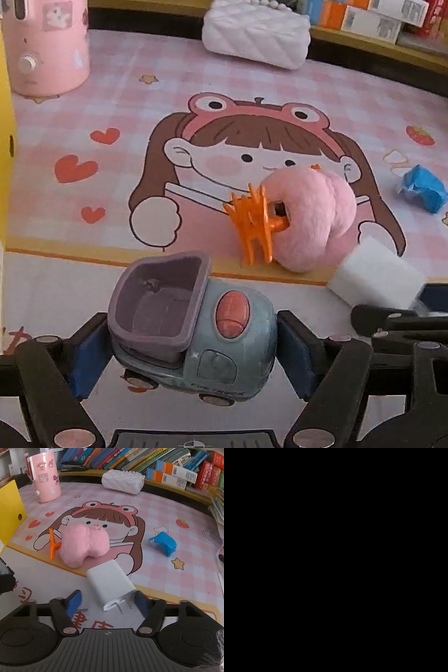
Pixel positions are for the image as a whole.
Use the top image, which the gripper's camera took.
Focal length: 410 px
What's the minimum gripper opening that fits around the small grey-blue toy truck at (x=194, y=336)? ~0.054 metres
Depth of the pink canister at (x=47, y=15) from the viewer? ~0.304 metres
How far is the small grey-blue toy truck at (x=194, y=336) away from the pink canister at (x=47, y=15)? ~0.311 metres
